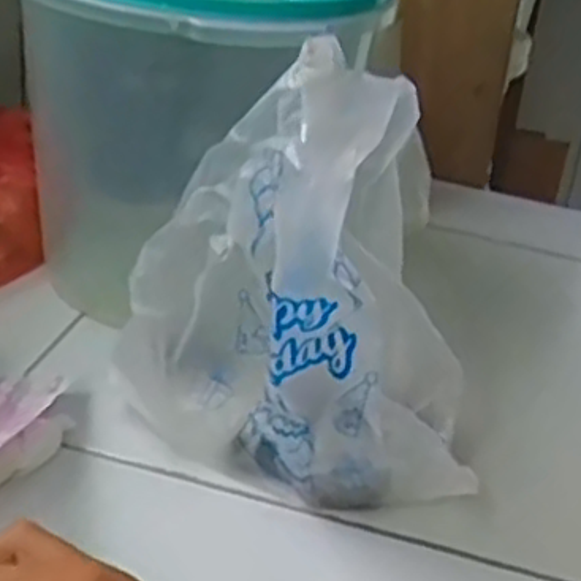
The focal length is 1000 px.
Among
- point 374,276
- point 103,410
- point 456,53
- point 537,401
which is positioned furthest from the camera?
point 537,401

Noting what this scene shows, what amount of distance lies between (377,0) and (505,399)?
1.766 feet

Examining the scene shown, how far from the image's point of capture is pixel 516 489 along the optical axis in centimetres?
109.7

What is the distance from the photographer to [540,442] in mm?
1053

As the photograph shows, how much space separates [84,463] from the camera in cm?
56.0

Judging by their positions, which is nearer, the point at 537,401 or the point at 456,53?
the point at 456,53

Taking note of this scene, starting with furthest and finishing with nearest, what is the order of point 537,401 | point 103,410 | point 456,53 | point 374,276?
point 537,401 → point 456,53 → point 103,410 → point 374,276

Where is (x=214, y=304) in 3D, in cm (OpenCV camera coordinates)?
(-4.3, 0.8, 56.6)

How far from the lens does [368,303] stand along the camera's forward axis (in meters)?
0.494

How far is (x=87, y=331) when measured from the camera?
2.209 feet

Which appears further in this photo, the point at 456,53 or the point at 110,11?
the point at 456,53

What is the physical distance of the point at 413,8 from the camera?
864 millimetres

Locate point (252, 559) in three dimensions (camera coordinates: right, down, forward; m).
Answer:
(-0.020, 0.145, 0.541)

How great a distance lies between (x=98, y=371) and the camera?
62.6cm

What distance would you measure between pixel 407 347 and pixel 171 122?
0.828ft

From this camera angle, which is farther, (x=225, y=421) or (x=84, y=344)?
(x=84, y=344)

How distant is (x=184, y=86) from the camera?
0.675 m

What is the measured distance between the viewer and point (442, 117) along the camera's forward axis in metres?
0.947

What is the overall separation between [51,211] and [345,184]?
31.5cm

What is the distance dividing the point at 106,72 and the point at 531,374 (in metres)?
0.561

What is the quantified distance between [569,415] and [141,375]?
58.6cm

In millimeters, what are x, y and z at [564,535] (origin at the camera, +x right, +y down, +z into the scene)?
(303, 271, 1102)

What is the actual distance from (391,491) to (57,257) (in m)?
0.316
